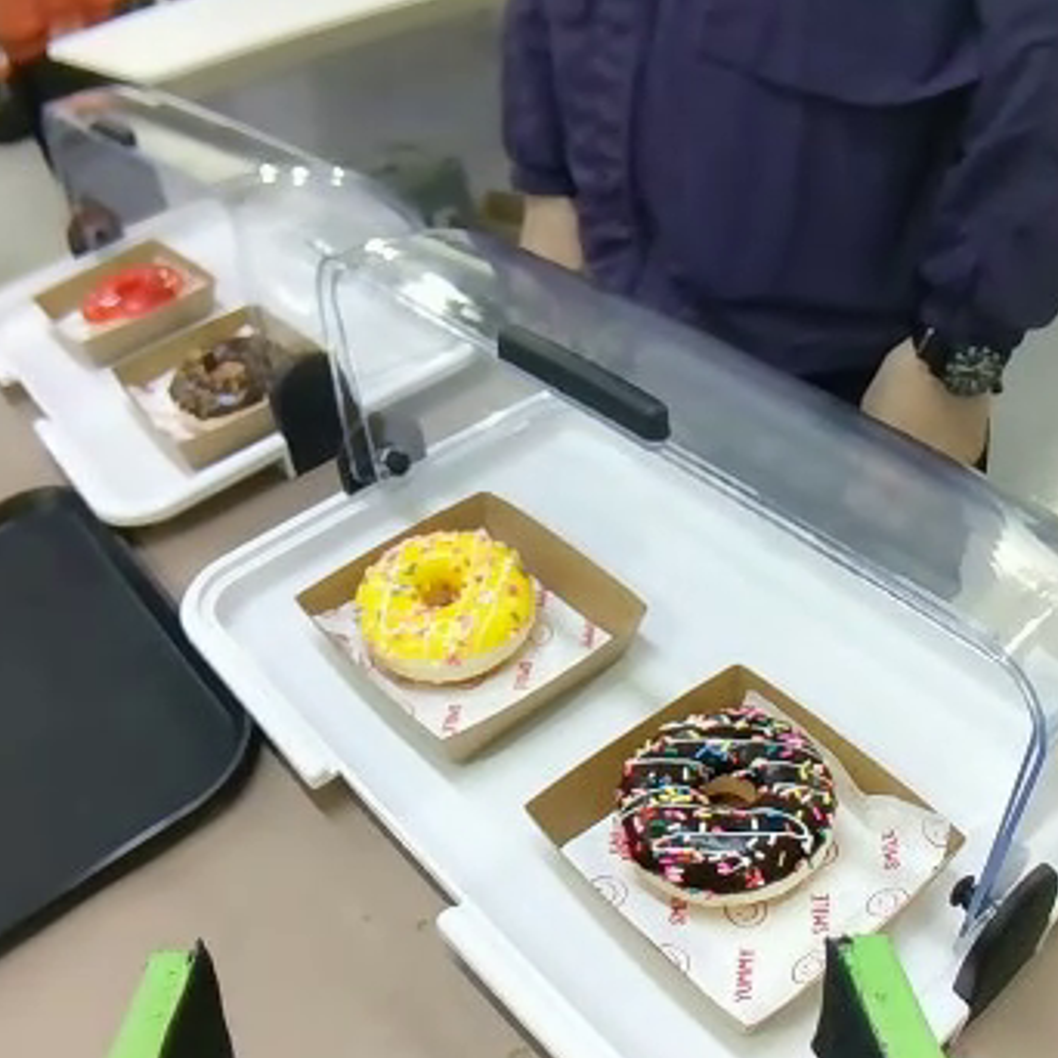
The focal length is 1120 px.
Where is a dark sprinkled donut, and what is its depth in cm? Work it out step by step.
Location: (725, 799)
Edges: (619, 814), (834, 796)
Span in the image = √((834 − 619)² + (814 − 796)²) = 216 px
Actual span ≈ 9.1 cm
Distance from the camera = focal length × actual span / span in the image = 1120 × 9.1 / 216 = 47.2 cm
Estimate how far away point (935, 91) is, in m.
0.620
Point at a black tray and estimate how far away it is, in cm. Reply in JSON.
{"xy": [4, 722], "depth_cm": 57.1}
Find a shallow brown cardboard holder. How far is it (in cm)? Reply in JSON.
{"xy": [567, 573], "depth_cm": 59.6}
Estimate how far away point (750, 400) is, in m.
0.410
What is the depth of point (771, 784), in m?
0.461
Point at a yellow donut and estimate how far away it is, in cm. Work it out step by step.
Location: (450, 598)
Edges: (357, 607), (533, 607)
Span in the image = 533 − 357 = 176 px
Actual span ≈ 9.0 cm
Distance from the camera = focal length × actual span / span in the image = 1120 × 9.0 / 176 = 57.3 cm
